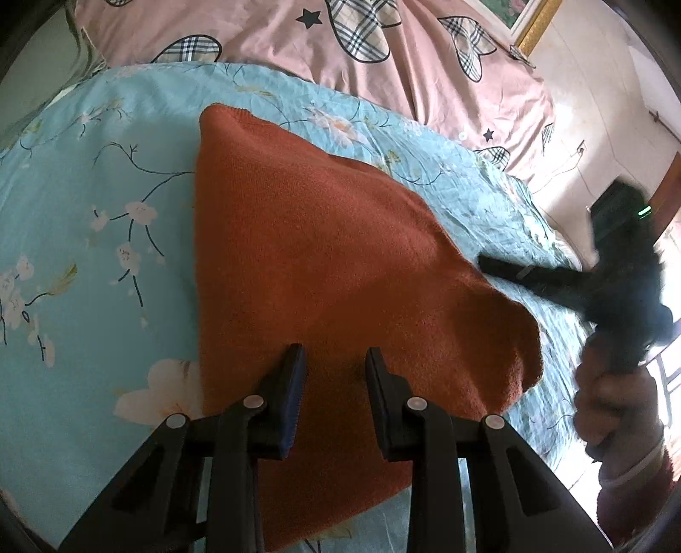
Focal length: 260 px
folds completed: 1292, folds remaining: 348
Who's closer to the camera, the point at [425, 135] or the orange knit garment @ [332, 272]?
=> the orange knit garment @ [332, 272]
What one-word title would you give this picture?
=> Folding
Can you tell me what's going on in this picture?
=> A rust-orange knit item lies on blue floral bedding in front of a black two-jawed gripper, while a hand on the right holds another dark gripper-like device.
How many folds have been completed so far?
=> 1292 folds
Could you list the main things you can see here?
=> Folded cloth, floral bedding, grippers, a hand
